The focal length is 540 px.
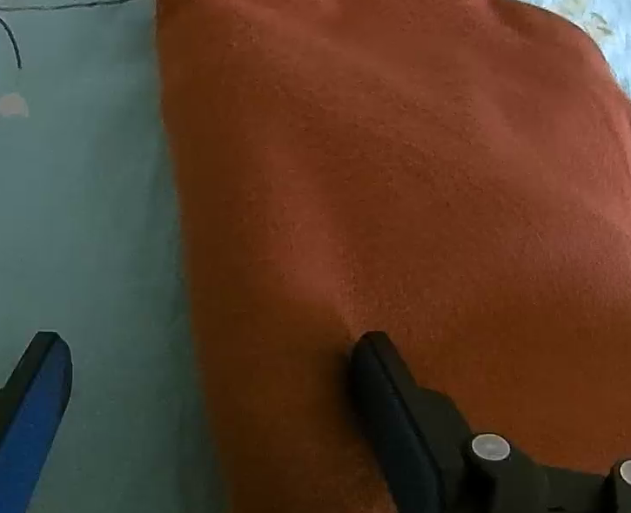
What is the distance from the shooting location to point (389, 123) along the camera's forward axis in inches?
6.40

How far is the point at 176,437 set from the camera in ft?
0.432

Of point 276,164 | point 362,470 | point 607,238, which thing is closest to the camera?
point 362,470

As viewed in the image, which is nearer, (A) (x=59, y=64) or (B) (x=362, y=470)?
(B) (x=362, y=470)

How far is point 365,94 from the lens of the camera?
0.165 m

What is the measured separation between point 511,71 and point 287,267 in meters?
0.135

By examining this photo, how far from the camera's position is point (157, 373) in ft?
0.450

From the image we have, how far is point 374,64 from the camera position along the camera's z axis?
0.175 meters

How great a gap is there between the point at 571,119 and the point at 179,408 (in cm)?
18.3

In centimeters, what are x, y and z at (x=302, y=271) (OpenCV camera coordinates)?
(-0.3, 0.4, 13.3)

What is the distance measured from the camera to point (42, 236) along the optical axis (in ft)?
0.461

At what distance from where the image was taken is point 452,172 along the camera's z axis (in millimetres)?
161

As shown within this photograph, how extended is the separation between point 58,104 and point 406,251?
12.2 centimetres

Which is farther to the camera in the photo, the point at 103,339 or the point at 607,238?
the point at 607,238

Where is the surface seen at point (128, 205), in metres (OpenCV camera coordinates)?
(-0.056, -0.015, 0.155)

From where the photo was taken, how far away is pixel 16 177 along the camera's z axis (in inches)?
5.71

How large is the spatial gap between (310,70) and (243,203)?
53 mm

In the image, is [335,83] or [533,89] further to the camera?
[533,89]

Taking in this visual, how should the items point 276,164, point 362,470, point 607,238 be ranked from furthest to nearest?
point 607,238 > point 276,164 > point 362,470

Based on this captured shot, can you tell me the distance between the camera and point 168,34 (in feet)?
0.525

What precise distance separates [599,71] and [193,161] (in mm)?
200

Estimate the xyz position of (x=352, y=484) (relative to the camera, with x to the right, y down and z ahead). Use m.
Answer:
(0.010, 0.051, 0.113)

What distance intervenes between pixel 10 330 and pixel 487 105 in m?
0.173
